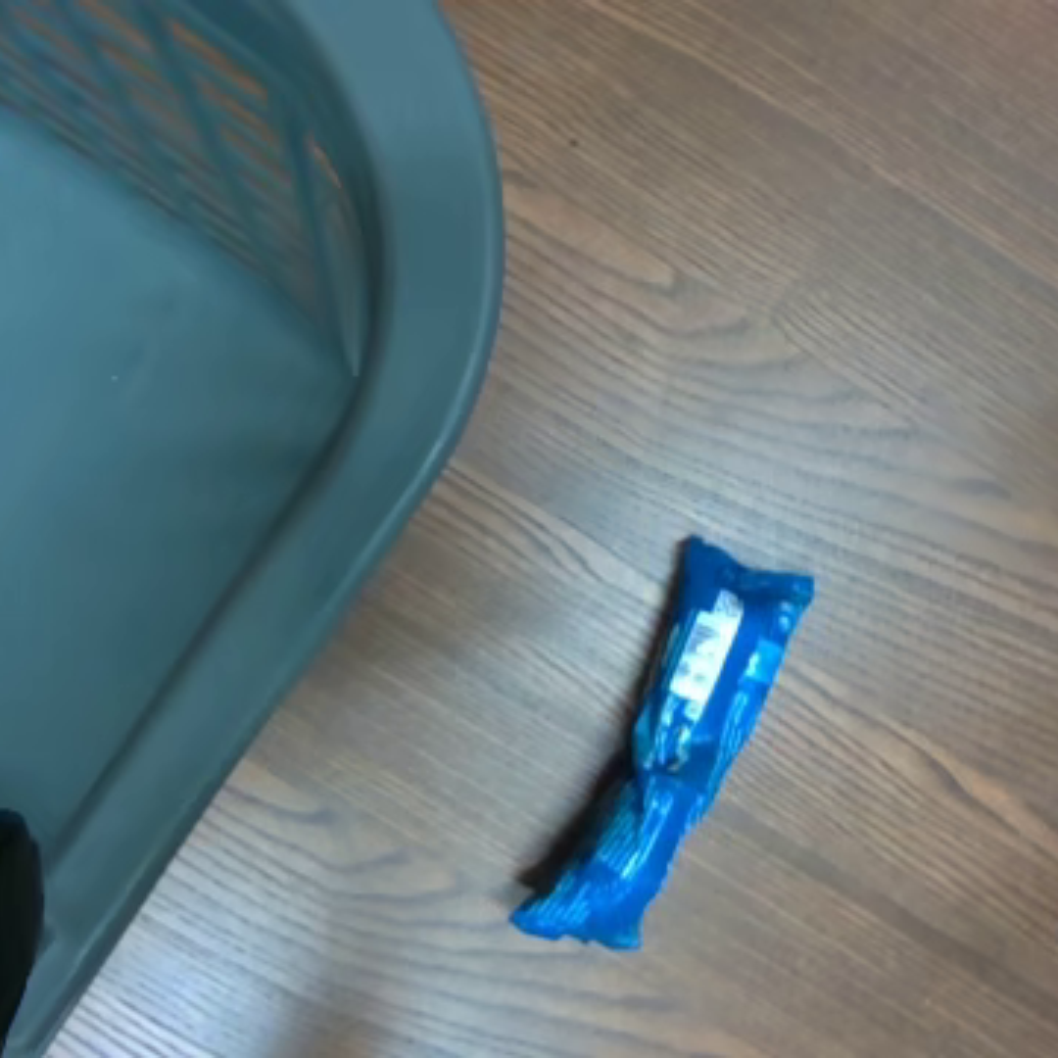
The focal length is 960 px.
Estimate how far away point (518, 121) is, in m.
0.42
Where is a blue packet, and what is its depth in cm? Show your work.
Location: (742, 603)
Endpoints: (579, 937), (749, 572)
Size in pixels = sqrt((749 - 579)^2 + (937 - 572)^2) = 403 px
True size: about 17.8 cm
Depth = focal length * true size / size in pixels = 960 * 17.8 / 403 = 42.4 cm
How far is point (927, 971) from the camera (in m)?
0.45
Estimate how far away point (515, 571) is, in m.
0.43
